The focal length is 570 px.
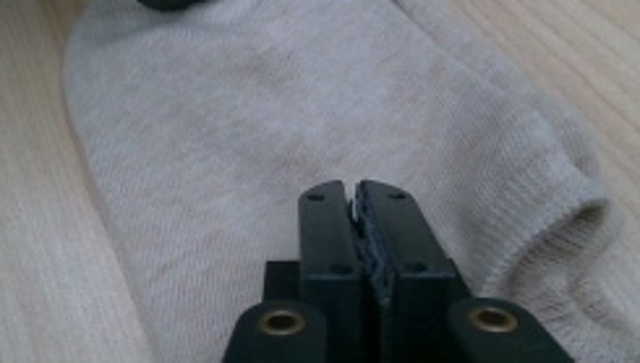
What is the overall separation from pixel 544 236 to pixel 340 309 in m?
0.043

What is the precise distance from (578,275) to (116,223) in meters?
0.091

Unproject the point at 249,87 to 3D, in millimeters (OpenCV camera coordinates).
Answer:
(-14, -19, 116)

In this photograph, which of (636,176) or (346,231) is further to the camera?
(636,176)

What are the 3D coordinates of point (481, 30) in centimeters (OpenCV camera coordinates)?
(3.9, -3.7, 14.0)

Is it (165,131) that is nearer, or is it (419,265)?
(419,265)

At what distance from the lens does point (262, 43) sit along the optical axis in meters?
0.121

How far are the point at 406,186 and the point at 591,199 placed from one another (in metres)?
0.031

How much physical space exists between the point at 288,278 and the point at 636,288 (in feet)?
0.240

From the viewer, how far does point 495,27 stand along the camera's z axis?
0.140m

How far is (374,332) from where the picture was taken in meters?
0.074

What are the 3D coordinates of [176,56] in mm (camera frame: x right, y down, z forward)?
(-34, -29, 133)

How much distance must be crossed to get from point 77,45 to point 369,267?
0.342 ft

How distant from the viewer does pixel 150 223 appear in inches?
4.73

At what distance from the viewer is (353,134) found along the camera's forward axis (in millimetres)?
110

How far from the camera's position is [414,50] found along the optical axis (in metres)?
0.120

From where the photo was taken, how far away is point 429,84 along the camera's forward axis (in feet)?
0.378

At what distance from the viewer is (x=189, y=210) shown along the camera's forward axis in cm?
11.0

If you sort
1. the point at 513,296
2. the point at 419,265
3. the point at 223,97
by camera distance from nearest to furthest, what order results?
the point at 419,265 → the point at 513,296 → the point at 223,97

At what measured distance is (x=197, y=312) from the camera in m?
0.103

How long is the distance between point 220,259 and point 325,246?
34 millimetres

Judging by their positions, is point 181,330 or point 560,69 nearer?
point 181,330

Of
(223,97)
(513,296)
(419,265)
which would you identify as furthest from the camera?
(223,97)
